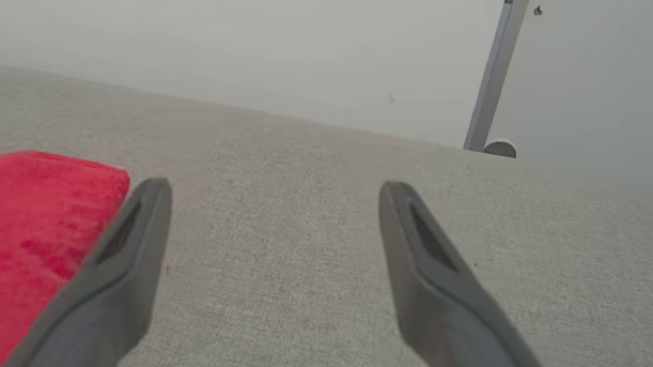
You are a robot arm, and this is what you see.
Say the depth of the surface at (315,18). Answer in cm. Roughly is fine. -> Maybe 58cm.
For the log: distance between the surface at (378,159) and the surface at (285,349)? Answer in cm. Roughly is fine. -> Straight line: 19cm.
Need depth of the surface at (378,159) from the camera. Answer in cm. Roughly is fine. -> 42cm from the camera.
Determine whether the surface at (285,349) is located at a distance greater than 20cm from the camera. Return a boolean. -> true
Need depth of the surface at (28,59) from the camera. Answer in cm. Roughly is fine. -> The surface at (28,59) sits about 64cm away.
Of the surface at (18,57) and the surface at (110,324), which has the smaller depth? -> The surface at (110,324), it seems.
